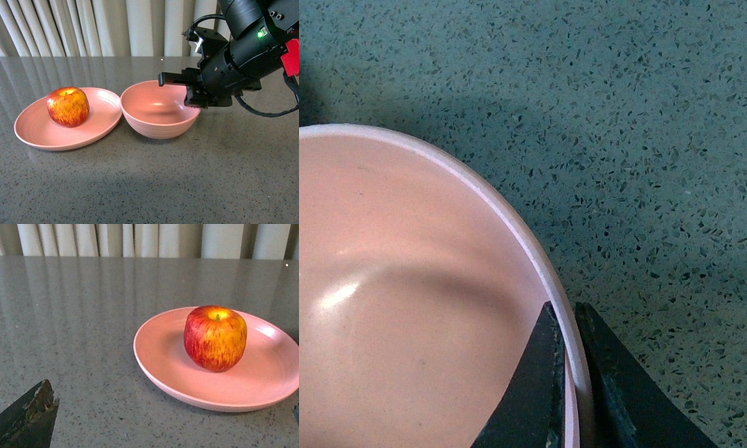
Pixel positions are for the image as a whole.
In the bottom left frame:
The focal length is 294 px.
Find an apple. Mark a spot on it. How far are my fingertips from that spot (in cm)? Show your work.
Where the fingertips would meet: at (170, 384), depth: about 10.2 cm
Apple: at (216, 337), depth: about 30.4 cm
Forward = object depth - fingertip depth = 30.4 - 10.2 = 20.2 cm
Right of the fingertips: about 6.6 cm
Down from the fingertips: about -0.6 cm
Total distance = sqrt(forward^2 + right^2 + down^2) = sqrt(20.2^2 + 6.6^2 + (-0.6)^2) = 21.3 cm
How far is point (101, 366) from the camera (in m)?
0.353
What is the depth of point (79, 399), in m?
0.304
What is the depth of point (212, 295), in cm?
54.4
